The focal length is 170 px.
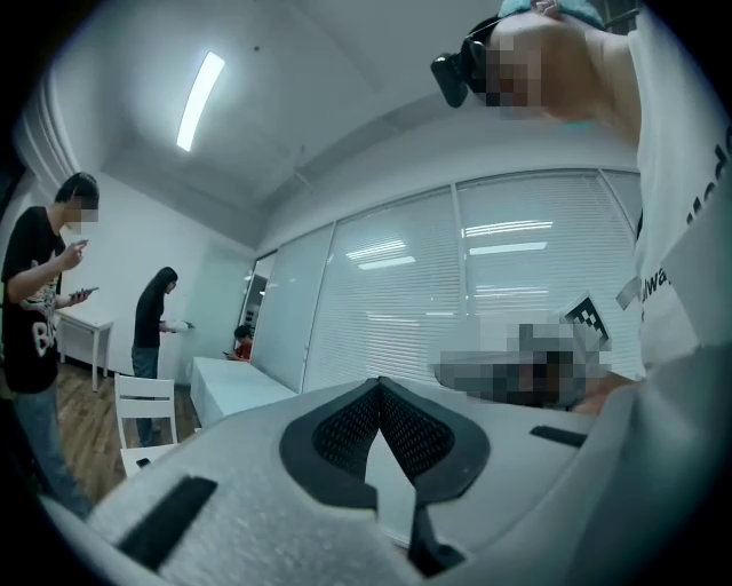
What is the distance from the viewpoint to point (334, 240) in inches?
58.87

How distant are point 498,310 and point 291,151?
2.770 meters

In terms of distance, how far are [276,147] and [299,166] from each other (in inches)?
16.40

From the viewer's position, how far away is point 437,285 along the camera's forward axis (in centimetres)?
89.1

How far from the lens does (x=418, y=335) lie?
86.8 cm

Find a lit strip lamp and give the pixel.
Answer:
(201,100)

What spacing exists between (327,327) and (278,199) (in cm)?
279.1

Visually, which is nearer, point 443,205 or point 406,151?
point 443,205

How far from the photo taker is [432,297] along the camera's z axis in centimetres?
88.6

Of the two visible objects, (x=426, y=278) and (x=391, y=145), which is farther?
(x=391, y=145)

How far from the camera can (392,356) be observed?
0.903 m

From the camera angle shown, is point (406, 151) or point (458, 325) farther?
point (406, 151)

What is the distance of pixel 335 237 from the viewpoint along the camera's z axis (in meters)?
1.501

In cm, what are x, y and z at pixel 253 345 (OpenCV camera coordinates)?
(-138.4, 61.1, 176.2)

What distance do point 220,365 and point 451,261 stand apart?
6.799 ft

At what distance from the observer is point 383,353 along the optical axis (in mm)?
936

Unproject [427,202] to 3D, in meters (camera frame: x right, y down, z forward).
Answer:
(0.394, -0.640, 1.093)

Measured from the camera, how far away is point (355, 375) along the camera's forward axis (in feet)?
3.230
